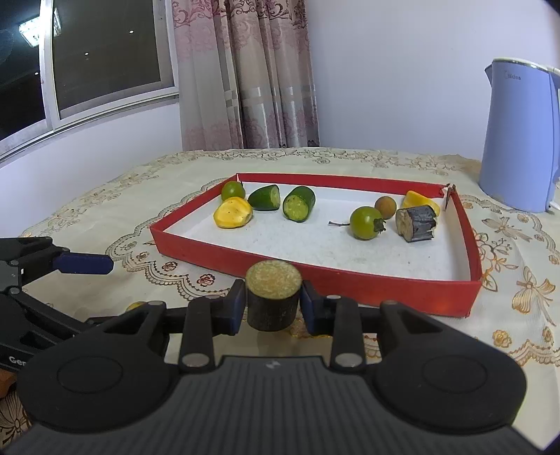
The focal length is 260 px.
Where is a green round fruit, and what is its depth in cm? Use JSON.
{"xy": [366, 220], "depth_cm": 24.4}
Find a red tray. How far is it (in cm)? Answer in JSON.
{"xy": [442, 297], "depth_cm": 14.5}
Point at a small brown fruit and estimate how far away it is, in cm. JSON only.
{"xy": [385, 204], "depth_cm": 27.6}
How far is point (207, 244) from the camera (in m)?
0.22
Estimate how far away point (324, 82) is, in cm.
118.1
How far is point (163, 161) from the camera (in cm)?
72.7
